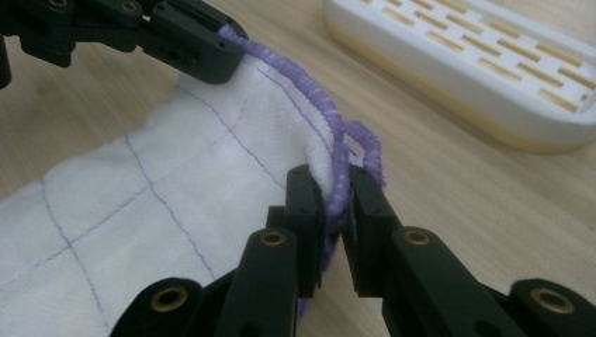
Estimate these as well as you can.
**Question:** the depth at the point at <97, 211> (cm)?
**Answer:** 14.3 centimetres

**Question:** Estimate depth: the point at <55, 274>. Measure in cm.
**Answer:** 12.1 centimetres

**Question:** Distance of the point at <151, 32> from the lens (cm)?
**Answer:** 11.5 centimetres

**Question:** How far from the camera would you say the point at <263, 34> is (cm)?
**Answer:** 20.2 centimetres

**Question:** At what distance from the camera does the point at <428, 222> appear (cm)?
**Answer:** 13.6 centimetres

